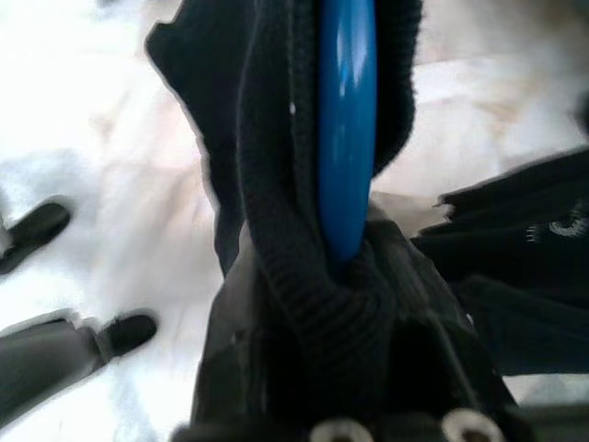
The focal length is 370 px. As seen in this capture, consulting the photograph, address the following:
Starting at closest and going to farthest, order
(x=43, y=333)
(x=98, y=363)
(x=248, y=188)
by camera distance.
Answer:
(x=248, y=188), (x=43, y=333), (x=98, y=363)

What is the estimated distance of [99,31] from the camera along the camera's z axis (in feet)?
2.880

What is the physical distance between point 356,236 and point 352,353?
24 millimetres

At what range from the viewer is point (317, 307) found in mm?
67

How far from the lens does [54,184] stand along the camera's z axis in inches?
30.39

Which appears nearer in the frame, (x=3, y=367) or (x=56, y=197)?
(x=3, y=367)

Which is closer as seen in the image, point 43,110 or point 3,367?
point 3,367

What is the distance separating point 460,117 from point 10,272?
1104 mm

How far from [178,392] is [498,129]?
1.020 m

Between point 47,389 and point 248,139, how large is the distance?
0.414 meters

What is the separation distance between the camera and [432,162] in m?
0.959

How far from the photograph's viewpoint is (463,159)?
0.977 m

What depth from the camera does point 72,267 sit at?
2.427 ft

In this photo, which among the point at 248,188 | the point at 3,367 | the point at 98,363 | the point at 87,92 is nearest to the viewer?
the point at 248,188

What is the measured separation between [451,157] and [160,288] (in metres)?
0.778

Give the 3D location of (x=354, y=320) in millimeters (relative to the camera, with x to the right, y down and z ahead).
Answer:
(11, 19, 69)

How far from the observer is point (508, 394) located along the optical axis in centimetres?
6.7

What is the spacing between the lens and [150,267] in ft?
2.513

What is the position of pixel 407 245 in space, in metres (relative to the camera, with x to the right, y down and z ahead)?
(0.021, 0.005, 0.069)

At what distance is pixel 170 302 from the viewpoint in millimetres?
756

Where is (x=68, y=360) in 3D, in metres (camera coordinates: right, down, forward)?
(-0.242, 0.153, 0.395)

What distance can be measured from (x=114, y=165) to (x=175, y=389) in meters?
0.483

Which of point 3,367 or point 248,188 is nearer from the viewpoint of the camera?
point 248,188
